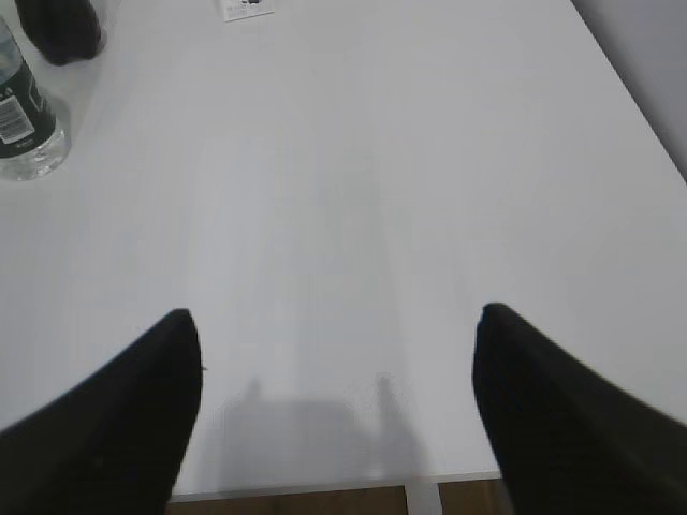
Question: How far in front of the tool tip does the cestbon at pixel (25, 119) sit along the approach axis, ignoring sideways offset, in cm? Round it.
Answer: 24 centimetres along the approach axis.

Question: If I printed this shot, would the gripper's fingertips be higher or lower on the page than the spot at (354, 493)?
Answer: In the shot, the gripper's fingertips appear higher than the spot at (354, 493).

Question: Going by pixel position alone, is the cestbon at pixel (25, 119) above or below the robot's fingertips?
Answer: In the image, the cestbon at pixel (25, 119) is above the robot's fingertips.

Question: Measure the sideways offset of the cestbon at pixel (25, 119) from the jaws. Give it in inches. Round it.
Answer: 8 inches left.

